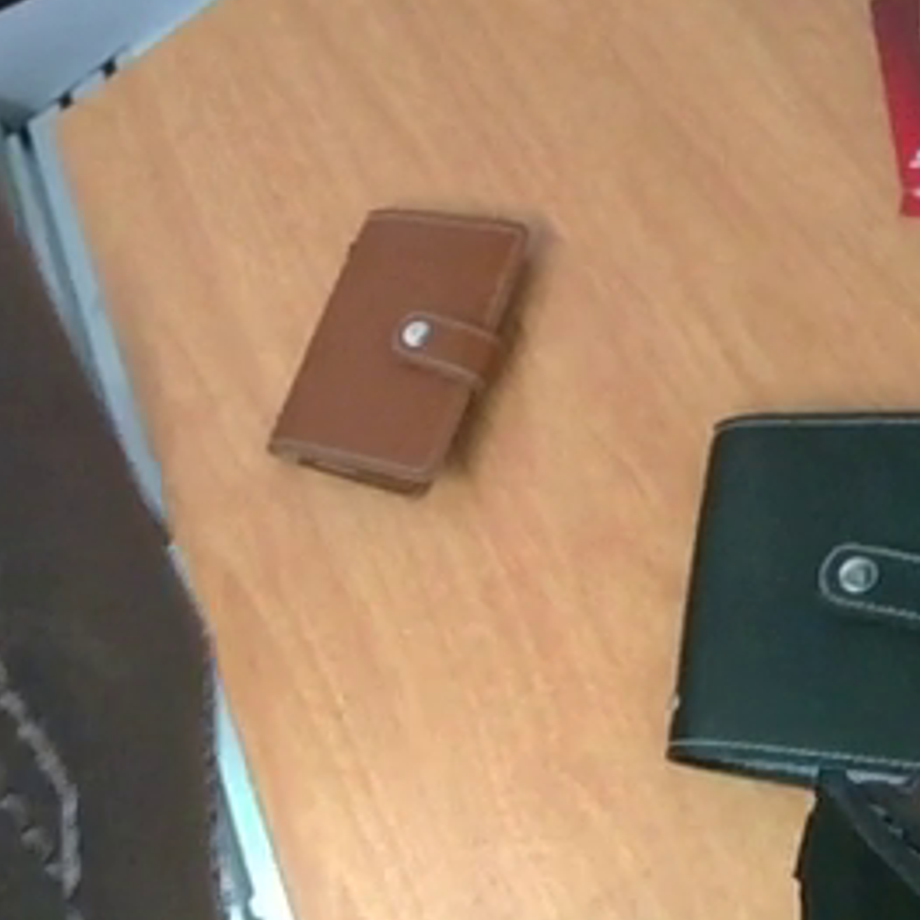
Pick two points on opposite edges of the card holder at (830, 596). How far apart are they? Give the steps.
Actual span ≈ 10.7 cm
Edges: (806, 782), (856, 415)
Span in pixels = √((856 - 806)² + (782 - 415)²) = 370 px
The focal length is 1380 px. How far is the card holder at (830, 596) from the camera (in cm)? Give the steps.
Depth = focal length × actual span / span in pixels = 1380 × 10.7 / 370 = 39.9 cm
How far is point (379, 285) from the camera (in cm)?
52.6
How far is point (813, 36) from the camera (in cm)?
49.7
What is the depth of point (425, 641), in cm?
46.6
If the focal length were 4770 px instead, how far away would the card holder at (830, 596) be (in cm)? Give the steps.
Depth = focal length × actual span / span in pixels = 4770 × 10.7 / 370 = 137.9 cm
